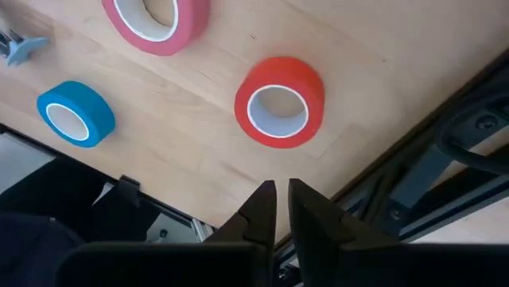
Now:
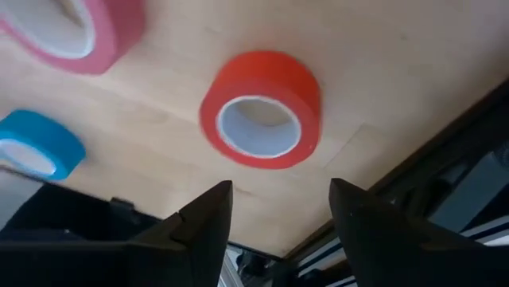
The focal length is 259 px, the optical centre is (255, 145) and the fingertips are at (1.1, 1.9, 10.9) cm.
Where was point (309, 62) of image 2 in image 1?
[321, 70]
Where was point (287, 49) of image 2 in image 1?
[307, 58]
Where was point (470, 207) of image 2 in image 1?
[421, 186]
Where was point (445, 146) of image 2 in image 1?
[408, 143]
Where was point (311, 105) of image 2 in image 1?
[319, 99]
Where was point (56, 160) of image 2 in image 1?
[92, 128]
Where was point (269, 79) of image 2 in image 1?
[293, 75]
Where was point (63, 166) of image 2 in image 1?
[96, 134]
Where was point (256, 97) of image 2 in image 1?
[282, 87]
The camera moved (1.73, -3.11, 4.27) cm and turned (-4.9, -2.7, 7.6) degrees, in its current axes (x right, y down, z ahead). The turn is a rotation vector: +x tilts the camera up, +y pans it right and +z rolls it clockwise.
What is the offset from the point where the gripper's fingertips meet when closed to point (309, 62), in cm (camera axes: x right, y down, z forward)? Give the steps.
Match in image 1: (321, 70)
Lens distortion: small
Without the rotation = (321, 70) rotated by (4.9, 2.7, -7.6) degrees = (324, 35)
Shift in y = 35 − 62 = -27 px
Pixels from centre = 35 − 145 = -110 px
Depth = (focal length × move down − pixels from centre × move ahead) ÷ shift = (259 × (-3.11) − (-110) × 4.27) ÷ (-27) = (-805.49 − (-469.7)) ÷ (-27) = -335.79 ÷ (-27) = 12.4 cm
Right of the camera = (x − centre x) × depth ÷ focal length = (309 − 255) × 12.4 ÷ 259 = 2.6 cm
Down from the camera = (y − centre y) × depth ÷ focal length = (62 − 145) × 12.4 ÷ 259 = -4.0 cm
From the fingertips = (right, down, depth) − fingertips = (2.6, -4.0, 12.4) − (1.1, 1.9, 10.9) = (1.5, -5.9, 1.5) cm
Between the fingers? no
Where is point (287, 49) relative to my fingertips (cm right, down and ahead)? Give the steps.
Match in image 1: (307, 58)
Lens distortion: small
Without the rotation = (307, 58) rotated by (4.9, 2.7, -7.6) degrees = (308, 24)
Shift in y = 24 − 49 = -25 px
Pixels from centre = 24 − 145 = -121 px
Depth = (focal length × move down − pixels from centre × move ahead) ÷ shift = (259 × (-3.11) − (-121) × 4.27) ÷ (-25) = (-805.49 − (-516.67)) ÷ (-25) = -288.82 ÷ (-25) = 11.6 cm
Right of the camera = (x − centre x) × depth ÷ focal length = (287 − 255) × 11.6 ÷ 259 = 1.4 cm
Down from the camera = (y − centre y) × depth ÷ focal length = (49 − 145) × 11.6 ÷ 259 = -4.3 cm
From the fingertips = (right, down, depth) − fingertips = (1.4, -4.3, 11.6) − (1.1, 1.9, 10.9) = (0.3, -6.2, 0.7) cm
Between the fingers? no
